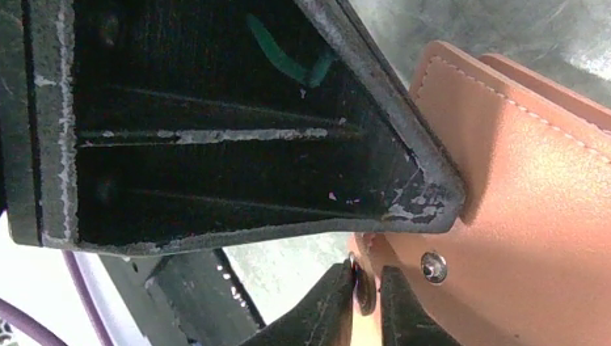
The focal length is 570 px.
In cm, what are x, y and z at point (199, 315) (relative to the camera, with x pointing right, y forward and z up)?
(-5.3, 29.8, -7.3)

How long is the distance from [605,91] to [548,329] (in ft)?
0.177

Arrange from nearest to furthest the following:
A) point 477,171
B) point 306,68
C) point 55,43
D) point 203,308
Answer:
point 55,43 < point 306,68 < point 477,171 < point 203,308

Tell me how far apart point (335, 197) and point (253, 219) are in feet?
0.057

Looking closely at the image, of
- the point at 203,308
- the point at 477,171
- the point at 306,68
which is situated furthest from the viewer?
the point at 203,308

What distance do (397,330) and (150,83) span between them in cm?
5.9

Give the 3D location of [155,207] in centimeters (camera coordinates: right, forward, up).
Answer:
(-2.8, 11.3, -0.7)

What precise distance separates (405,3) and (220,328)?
0.195m

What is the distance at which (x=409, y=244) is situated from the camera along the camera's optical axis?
14.7 centimetres

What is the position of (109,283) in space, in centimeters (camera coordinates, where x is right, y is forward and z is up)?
(-12.6, 38.7, -7.3)

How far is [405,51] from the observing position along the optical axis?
15.5cm

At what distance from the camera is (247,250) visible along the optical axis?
0.250m

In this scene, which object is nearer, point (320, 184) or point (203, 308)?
point (320, 184)

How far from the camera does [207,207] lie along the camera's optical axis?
116 millimetres

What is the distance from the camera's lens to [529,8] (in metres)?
0.125

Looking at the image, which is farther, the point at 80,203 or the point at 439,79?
the point at 439,79

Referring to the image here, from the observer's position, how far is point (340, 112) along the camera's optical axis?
109 millimetres

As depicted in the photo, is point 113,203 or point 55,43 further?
point 113,203

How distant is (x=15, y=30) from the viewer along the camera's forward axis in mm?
80

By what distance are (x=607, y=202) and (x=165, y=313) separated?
26.8cm

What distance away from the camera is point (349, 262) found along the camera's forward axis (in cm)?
15.8

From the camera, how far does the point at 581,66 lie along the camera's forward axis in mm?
119

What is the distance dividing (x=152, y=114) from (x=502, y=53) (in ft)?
0.269
